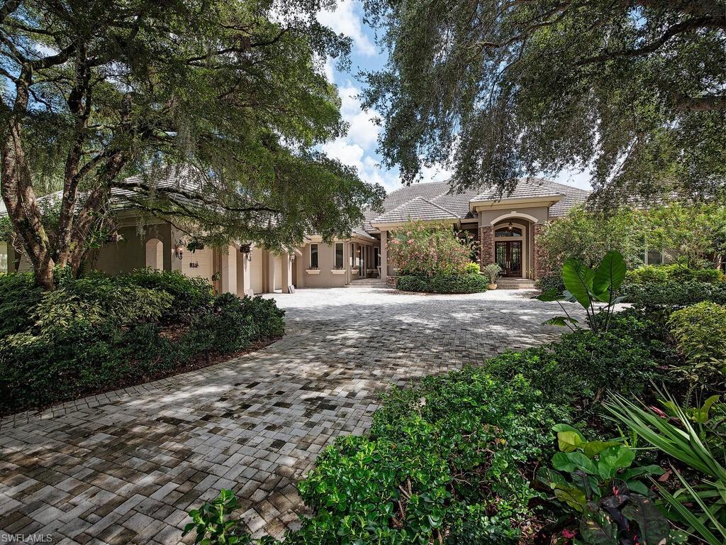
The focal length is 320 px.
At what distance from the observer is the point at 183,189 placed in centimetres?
790

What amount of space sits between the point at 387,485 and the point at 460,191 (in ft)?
26.2

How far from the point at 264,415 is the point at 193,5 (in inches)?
197

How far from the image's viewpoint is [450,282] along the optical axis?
16453 millimetres

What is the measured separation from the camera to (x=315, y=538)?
1.18 m

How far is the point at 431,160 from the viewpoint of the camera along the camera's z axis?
7445 mm

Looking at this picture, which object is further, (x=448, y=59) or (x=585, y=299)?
(x=448, y=59)

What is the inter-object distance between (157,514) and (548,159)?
9247 mm

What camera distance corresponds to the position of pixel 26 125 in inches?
186

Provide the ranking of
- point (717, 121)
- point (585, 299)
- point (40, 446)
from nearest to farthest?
1. point (40, 446)
2. point (585, 299)
3. point (717, 121)

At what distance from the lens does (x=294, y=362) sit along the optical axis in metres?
5.46

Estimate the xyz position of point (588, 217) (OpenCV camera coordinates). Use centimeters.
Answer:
(808, -197, 1131)

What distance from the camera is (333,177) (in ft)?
18.7

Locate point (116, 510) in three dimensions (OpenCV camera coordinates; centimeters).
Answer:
(-168, 163, 216)

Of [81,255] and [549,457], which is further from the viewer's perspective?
[81,255]

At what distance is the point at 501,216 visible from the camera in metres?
18.0

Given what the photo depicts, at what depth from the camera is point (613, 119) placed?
6.92 meters

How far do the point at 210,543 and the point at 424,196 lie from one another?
2517 cm

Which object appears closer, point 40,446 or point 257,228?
point 40,446

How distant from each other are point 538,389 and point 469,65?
18.8 ft

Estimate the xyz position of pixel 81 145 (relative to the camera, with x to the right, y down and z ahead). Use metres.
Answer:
(-4.85, -2.18, 5.46)

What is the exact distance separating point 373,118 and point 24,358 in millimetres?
7162

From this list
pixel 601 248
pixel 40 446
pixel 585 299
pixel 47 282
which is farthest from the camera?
pixel 601 248
